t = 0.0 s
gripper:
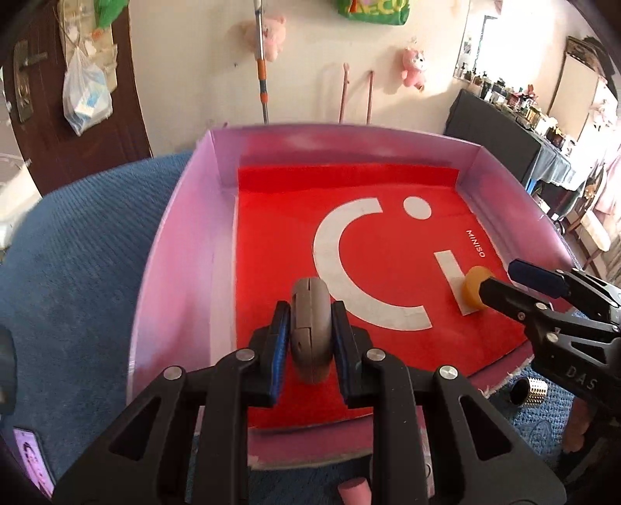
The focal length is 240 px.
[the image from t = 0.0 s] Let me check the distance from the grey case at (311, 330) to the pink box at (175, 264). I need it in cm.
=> 7.9 centimetres.
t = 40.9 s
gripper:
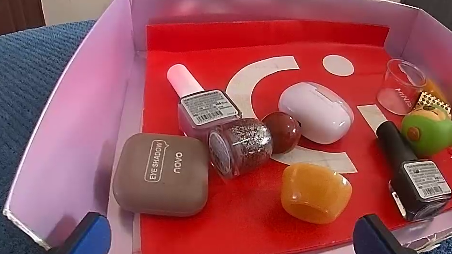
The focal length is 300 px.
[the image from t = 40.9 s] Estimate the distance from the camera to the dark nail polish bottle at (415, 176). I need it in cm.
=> 15.4 centimetres.
